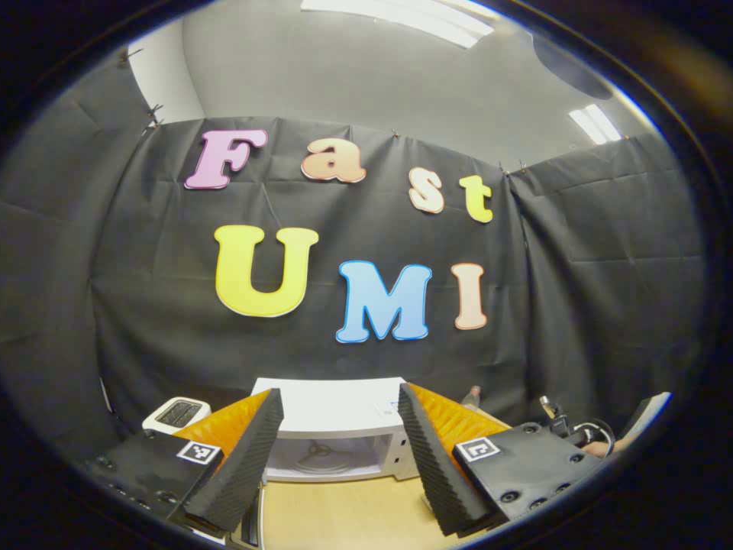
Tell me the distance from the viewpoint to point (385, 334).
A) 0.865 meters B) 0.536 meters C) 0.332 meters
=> A) 0.865 meters
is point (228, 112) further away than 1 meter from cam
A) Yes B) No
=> A) Yes
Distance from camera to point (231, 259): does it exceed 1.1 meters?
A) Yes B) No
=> B) No
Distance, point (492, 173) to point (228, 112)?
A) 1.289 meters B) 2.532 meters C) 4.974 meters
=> B) 2.532 meters
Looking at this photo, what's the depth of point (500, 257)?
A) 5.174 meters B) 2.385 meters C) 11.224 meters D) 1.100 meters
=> D) 1.100 meters
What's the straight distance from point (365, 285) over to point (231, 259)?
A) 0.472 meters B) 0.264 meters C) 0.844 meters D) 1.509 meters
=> A) 0.472 meters
